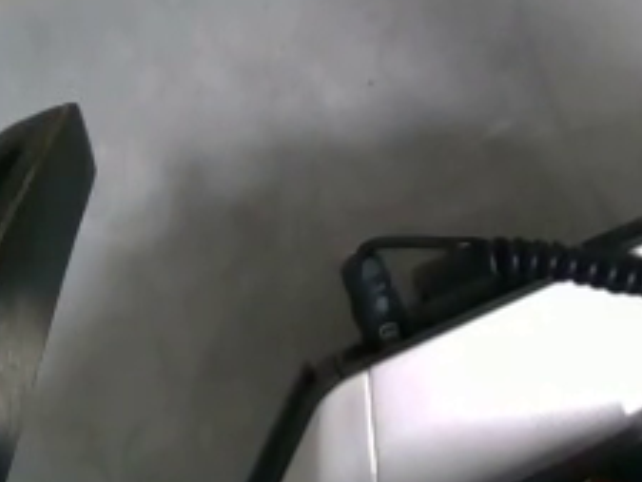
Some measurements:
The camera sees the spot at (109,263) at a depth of 712 millimetres.
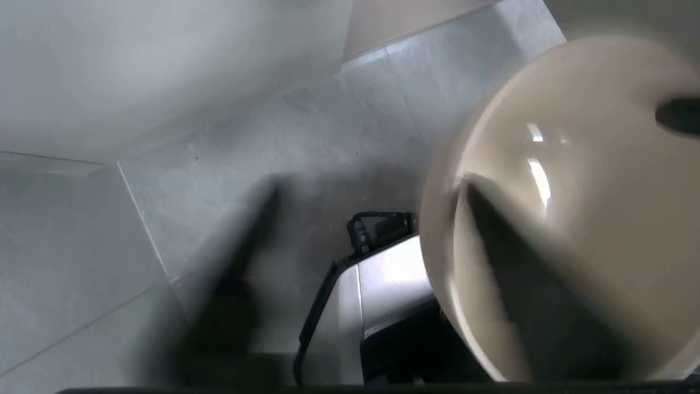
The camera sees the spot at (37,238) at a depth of 440 millimetres.
